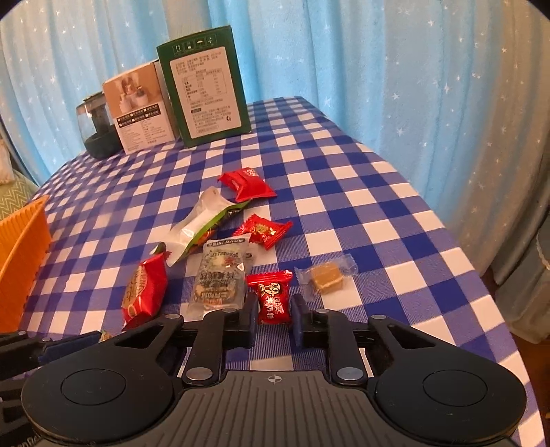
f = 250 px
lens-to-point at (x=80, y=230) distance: 30 centimeters.
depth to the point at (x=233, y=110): 41 centimeters.
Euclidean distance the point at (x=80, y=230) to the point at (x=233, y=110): 32 centimeters.
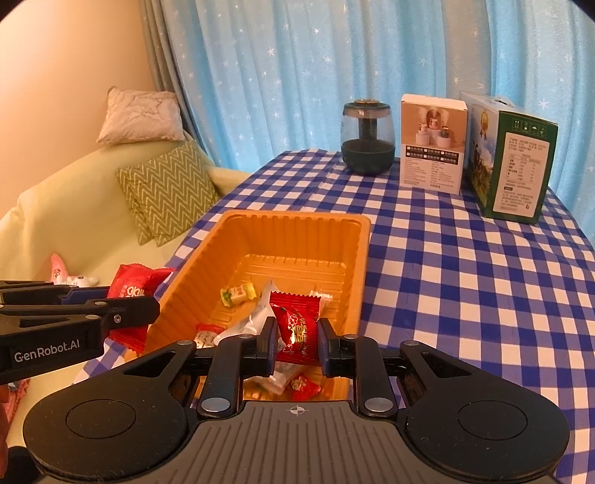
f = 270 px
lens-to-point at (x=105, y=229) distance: 106 centimeters.
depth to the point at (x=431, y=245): 39 centimeters.
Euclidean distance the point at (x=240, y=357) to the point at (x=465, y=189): 60 centimeters.
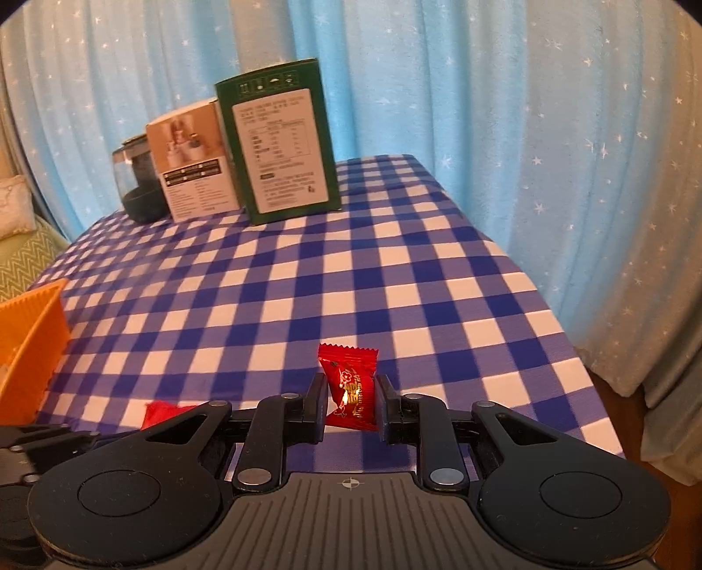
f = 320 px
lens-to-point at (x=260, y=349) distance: 26 centimeters.
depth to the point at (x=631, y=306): 74 centimeters.
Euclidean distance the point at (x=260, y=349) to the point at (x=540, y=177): 67 centimeters.
